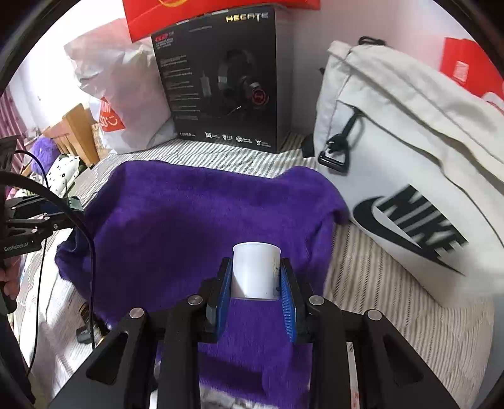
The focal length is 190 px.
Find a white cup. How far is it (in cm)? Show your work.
Position in the image: (256, 261)
Endpoints: (255, 299), (257, 242)
Span in the image = sqrt((257 - 255)^2 + (299 - 242)^2) = 57 px
Real span: about 3.1 cm
Distance = focal length * real span / span in the image = 190 * 3.1 / 57 = 10.3 cm
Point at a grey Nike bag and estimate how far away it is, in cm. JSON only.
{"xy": [410, 148], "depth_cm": 12.0}
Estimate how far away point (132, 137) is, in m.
0.308
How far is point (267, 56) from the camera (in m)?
0.183
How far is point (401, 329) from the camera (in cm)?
13.3
